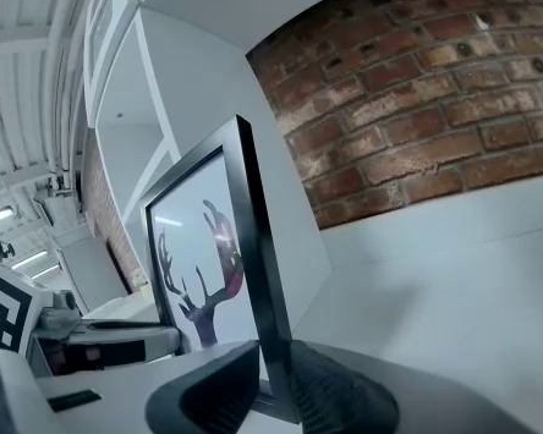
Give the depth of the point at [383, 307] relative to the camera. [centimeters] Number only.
17.6
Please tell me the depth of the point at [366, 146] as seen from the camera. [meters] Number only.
0.345
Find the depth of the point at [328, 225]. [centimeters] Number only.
42.2
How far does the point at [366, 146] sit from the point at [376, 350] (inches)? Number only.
14.0
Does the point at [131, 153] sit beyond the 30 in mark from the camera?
no
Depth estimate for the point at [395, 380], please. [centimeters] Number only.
9.2
